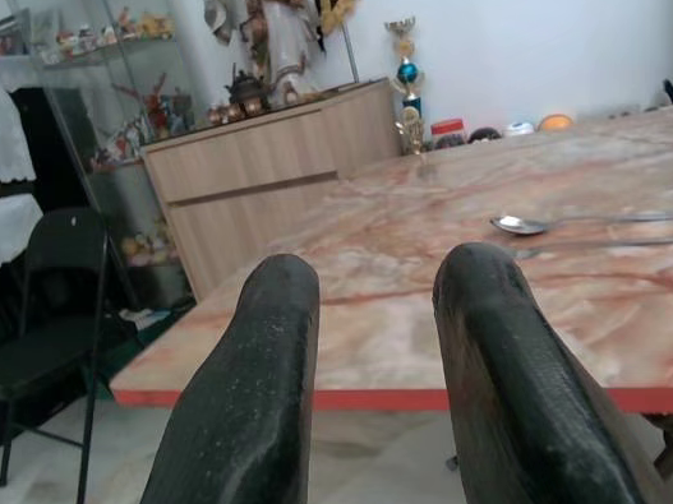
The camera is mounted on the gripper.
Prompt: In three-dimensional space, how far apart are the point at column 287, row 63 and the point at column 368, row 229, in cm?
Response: 99.0 cm.

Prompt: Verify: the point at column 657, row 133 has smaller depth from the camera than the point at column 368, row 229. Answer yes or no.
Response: No.

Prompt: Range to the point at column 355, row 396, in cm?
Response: 35.2 cm.

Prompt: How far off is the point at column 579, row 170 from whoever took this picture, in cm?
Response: 70.9 cm.

